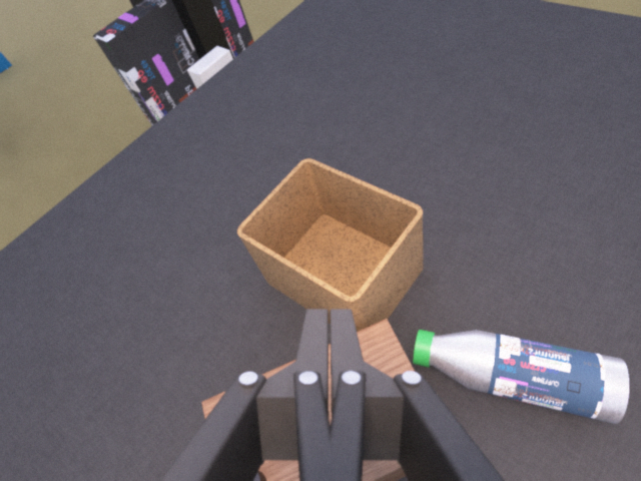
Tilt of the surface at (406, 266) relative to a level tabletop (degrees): 90
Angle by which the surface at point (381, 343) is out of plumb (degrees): 90
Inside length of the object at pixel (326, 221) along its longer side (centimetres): 13.1
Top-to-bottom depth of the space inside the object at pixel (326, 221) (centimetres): 8.8
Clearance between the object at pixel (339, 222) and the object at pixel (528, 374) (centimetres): 3.8
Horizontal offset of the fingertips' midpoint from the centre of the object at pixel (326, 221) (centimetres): 18.5
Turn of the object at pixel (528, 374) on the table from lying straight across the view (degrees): 18
